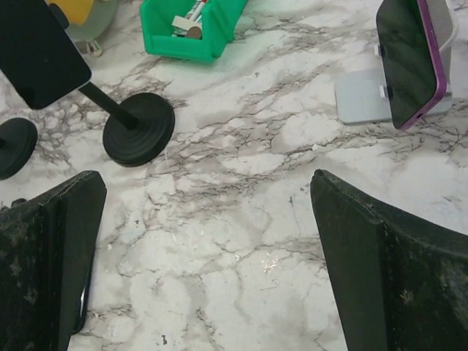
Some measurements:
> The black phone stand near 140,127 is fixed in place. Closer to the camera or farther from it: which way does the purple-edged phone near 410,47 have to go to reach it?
farther
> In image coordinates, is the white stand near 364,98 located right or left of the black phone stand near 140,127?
right
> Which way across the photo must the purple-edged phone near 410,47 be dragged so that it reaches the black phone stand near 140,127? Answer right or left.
left
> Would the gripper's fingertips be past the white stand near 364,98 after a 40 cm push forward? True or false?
true
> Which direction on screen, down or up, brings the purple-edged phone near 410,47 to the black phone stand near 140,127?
down
